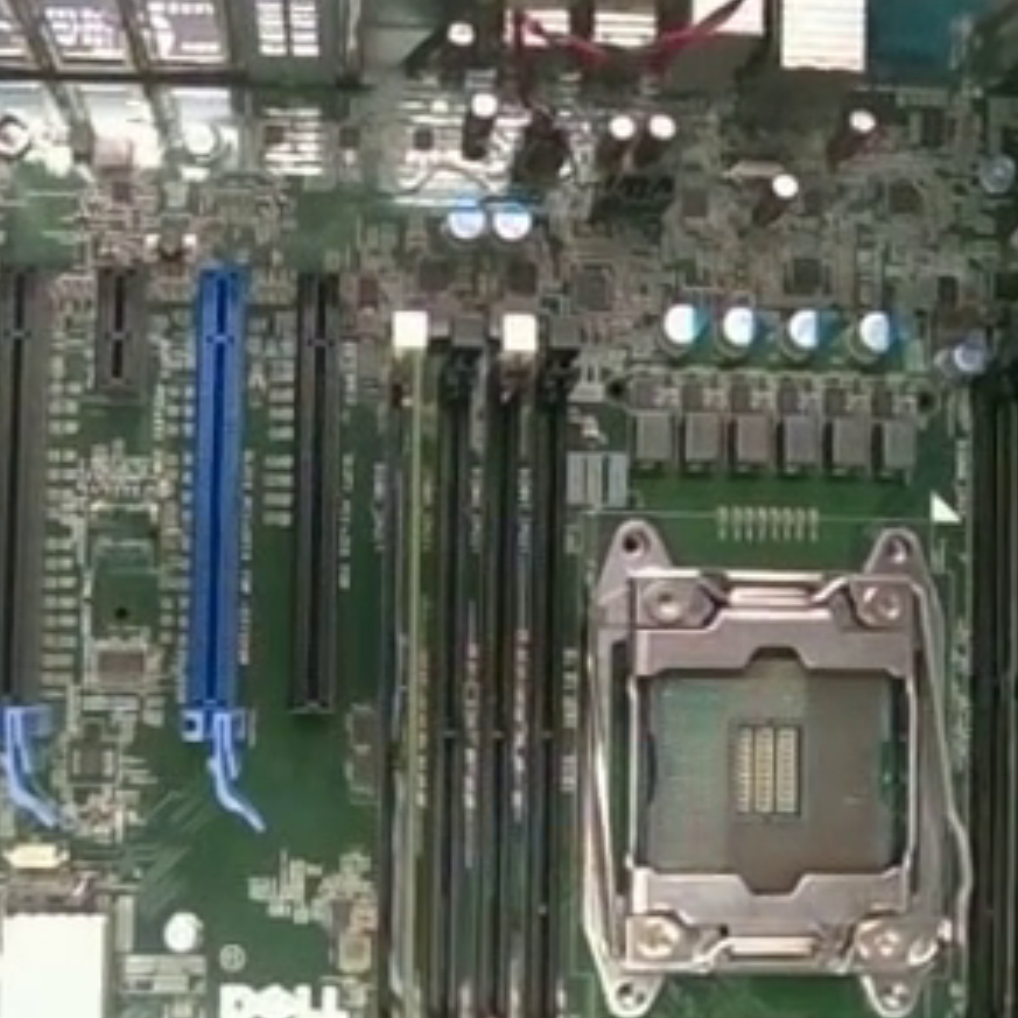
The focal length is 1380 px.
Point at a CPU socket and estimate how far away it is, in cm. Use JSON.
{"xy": [771, 823], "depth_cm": 28.9}
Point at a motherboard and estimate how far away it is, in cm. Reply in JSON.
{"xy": [421, 592], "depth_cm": 28.9}
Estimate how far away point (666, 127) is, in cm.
28.3
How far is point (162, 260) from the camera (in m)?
0.290
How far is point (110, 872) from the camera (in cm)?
28.6
